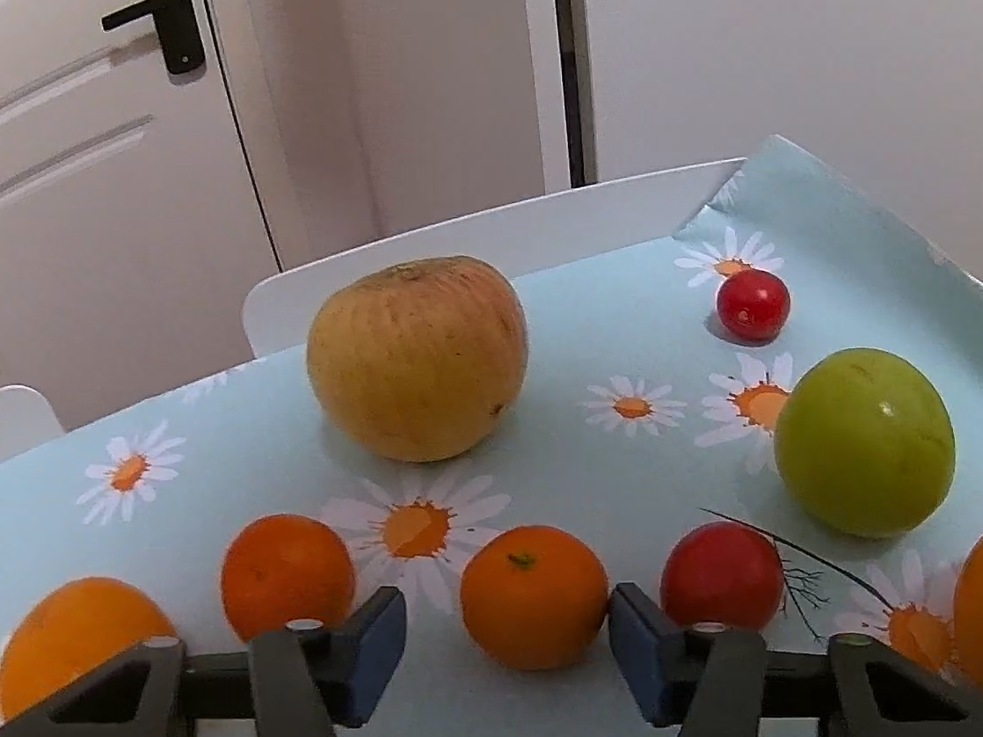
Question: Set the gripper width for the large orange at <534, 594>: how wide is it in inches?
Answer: The breadth of the large orange at <534, 594> is about 1.4in.

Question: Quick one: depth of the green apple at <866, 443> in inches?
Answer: The range from the camera to the green apple at <866, 443> is 6.0in.

